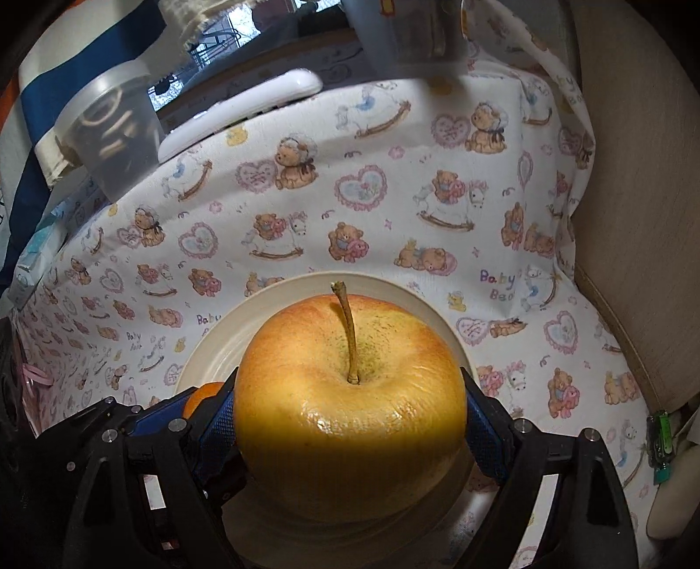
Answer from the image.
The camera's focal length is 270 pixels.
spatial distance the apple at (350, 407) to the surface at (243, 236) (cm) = 16.3
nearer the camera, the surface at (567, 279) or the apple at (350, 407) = apple at (350, 407)
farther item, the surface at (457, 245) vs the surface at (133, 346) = surface at (133, 346)
